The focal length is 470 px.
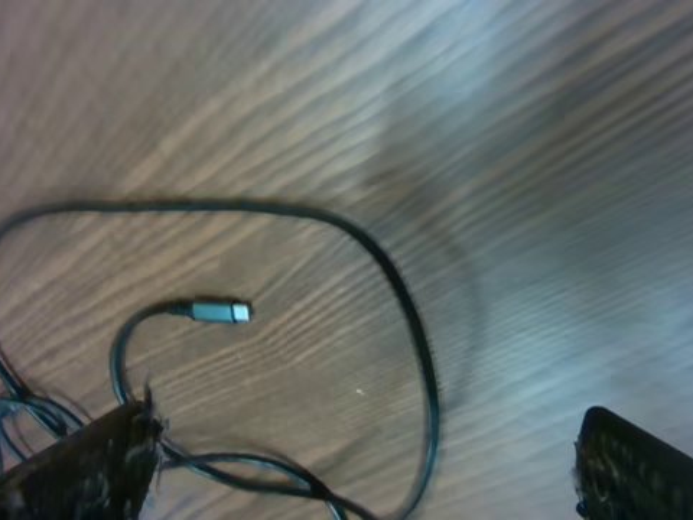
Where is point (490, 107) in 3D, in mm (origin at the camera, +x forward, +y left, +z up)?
(151, -48, 50)

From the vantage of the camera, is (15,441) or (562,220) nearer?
(562,220)

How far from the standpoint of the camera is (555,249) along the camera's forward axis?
0.163 metres

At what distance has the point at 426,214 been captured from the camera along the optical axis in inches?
6.86

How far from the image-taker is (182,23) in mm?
174

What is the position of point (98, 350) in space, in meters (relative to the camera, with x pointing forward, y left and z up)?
(0.271, 0.138, -0.051)

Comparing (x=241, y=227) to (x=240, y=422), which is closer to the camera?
(x=241, y=227)

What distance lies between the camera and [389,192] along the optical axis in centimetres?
17.5

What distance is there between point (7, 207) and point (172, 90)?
0.124 m

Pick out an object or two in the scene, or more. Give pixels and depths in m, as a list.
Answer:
- silver-tipped plug (218, 311): 0.226 m

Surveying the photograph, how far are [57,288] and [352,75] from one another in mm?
201

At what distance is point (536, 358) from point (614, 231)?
0.196 feet

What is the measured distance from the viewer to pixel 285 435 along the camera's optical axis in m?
0.252

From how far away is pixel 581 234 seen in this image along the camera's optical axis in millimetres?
159

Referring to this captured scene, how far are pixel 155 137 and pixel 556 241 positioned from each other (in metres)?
0.165

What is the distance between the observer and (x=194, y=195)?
0.205 meters

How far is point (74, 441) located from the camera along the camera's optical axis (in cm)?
7.6

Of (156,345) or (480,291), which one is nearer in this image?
(480,291)
